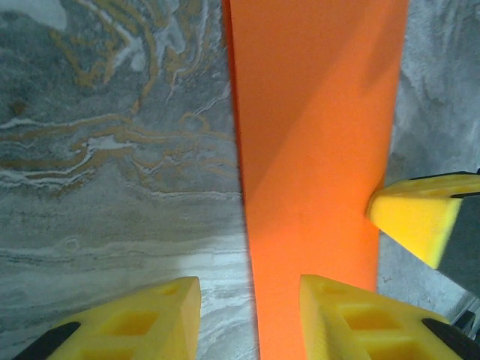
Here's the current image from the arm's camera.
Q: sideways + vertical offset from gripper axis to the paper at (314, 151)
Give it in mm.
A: right by 28mm, then up by 30mm
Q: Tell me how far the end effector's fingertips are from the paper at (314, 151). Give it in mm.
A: 63mm
